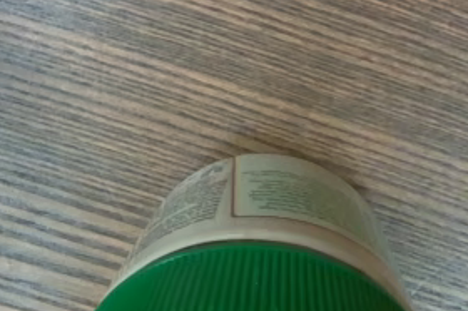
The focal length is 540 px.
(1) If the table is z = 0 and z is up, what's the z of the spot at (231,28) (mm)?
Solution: 0 millimetres
